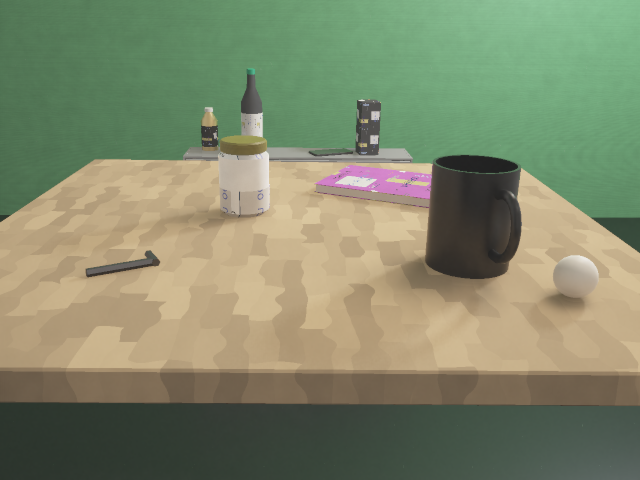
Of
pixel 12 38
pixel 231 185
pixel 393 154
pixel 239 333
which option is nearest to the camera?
pixel 239 333

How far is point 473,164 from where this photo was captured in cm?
67.4

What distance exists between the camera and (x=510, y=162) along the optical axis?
646mm

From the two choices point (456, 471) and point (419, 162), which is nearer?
point (456, 471)

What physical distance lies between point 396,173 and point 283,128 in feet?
7.246

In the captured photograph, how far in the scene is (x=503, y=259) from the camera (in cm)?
59.8

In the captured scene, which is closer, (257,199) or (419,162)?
(257,199)

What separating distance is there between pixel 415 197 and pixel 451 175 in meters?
0.258

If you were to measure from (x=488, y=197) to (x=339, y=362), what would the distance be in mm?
236

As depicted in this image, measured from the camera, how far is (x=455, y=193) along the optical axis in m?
0.608

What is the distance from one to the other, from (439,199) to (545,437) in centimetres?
118.4

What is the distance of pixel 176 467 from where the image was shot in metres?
1.451

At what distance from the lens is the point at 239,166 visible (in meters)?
0.777

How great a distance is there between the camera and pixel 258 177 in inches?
31.10

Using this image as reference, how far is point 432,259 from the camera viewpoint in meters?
0.649

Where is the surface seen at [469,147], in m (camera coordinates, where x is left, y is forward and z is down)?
(-0.764, 3.202, -0.473)

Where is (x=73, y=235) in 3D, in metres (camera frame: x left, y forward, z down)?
(0.287, 0.731, -0.005)

